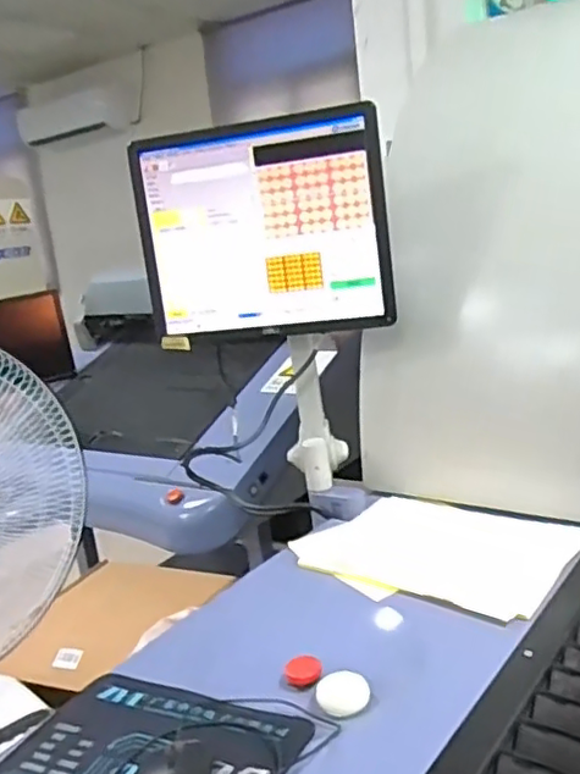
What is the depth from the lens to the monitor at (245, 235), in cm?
103.8
